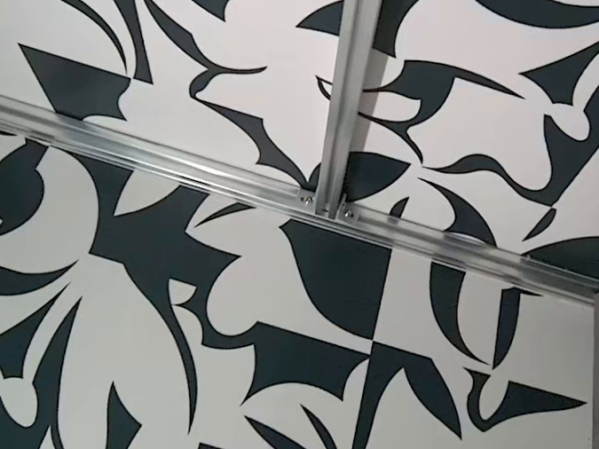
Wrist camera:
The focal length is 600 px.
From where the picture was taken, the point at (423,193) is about 779 millimetres away.
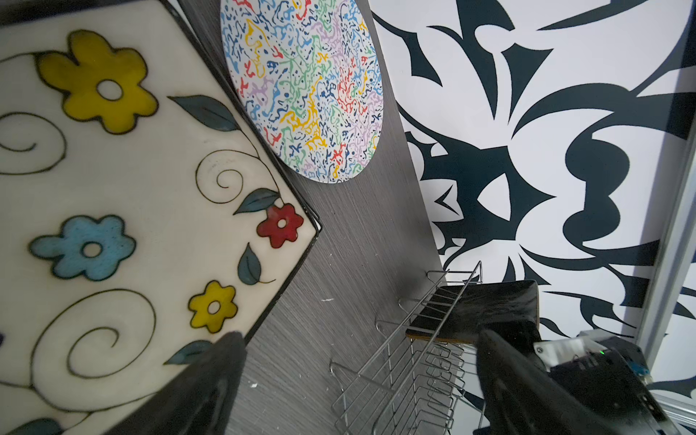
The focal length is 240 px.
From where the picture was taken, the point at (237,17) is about 223 millimetres away.
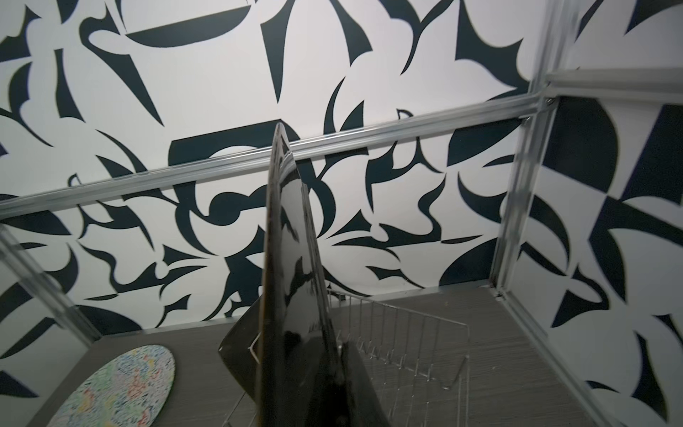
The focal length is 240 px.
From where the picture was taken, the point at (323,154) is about 473 millimetres away.
